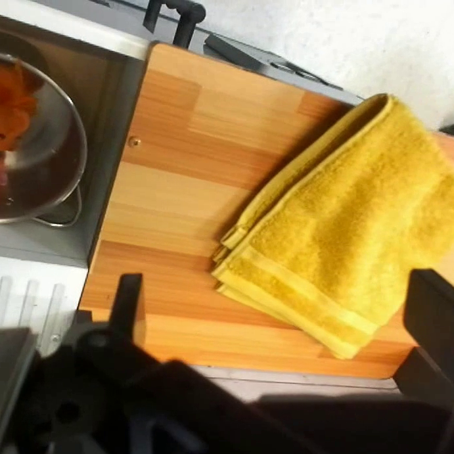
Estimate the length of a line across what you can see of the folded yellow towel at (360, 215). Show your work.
Physical span ~ 17.9 cm
Opposite edges: (270, 315), (431, 137)
Span in pixels = sqrt((431 - 270)**2 + (315 - 137)**2) = 240 px
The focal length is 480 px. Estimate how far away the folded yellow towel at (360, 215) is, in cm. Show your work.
Depth = focal length * physical span / span in pixels = 480 * 17.9 / 240 = 35.8 cm
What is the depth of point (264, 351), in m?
0.423
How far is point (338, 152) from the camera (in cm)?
31.9
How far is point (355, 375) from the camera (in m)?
0.470
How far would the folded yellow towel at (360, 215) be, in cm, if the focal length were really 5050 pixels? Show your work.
Depth = focal length * physical span / span in pixels = 5050 * 17.9 / 240 = 376.6 cm
